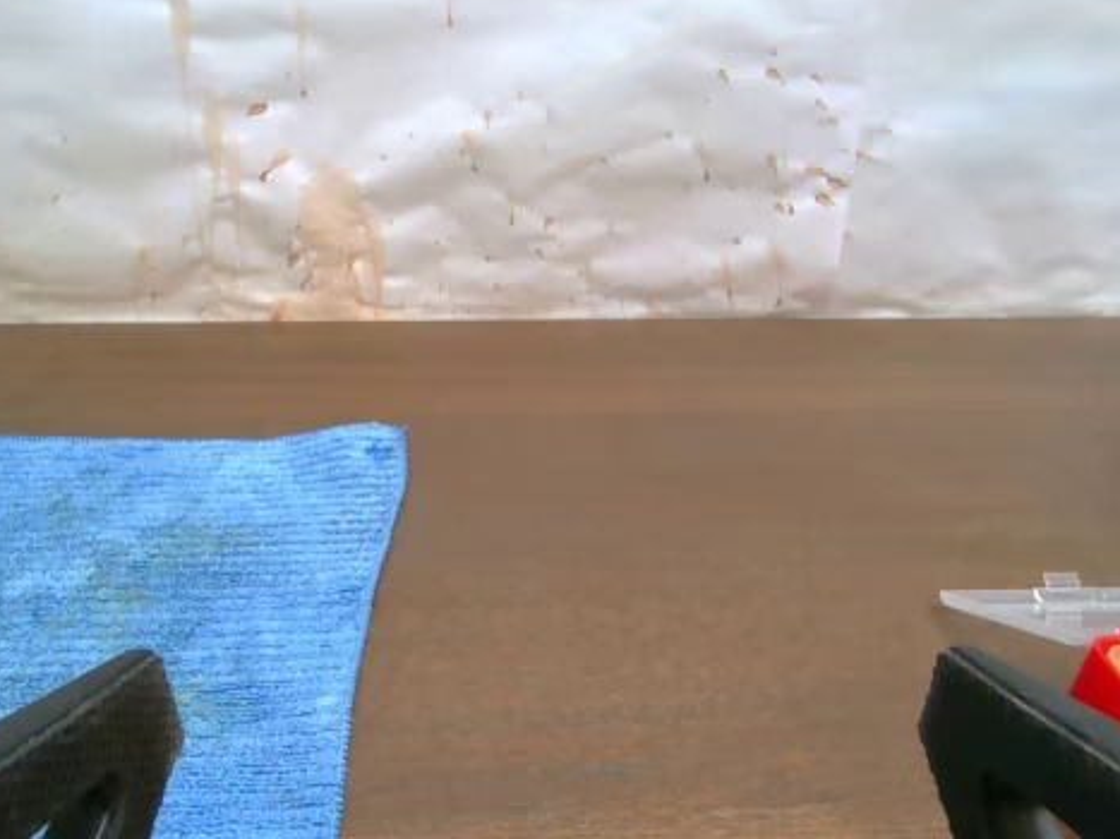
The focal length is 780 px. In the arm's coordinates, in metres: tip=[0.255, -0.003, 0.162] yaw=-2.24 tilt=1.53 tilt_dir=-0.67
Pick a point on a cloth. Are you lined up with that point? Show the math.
Cloth: pixel (15, 554)
Spot straight below the gripper: below the picture
Error right in the picture ≈ -0.255 m
Error up in the picture ≈ 0.204 m
Picture right, in the arm's axes = (cos(yaw), sin(yaw)) = (cos(-2.24), sin(-2.24)) = (-0.620, -0.784)
Picture up, in the arm's axes = (-sin(yaw), cos(yaw)) = (0.784, -0.620)
Move = error right * picture right + error up * picture up = -0.255 * (-0.620, -0.784) + 0.204 * (0.784, -0.620) = (0.318, 0.073) m
Goal = tip + move = (0.255, -0.003) + (0.318, 0.073) = (0.573, 0.070) m
Length of the move = sqrt(0.318^2 + 0.073^2) = 0.326 m
Lined up (within 0.02 m)? 0.326 >= 0.02, so no
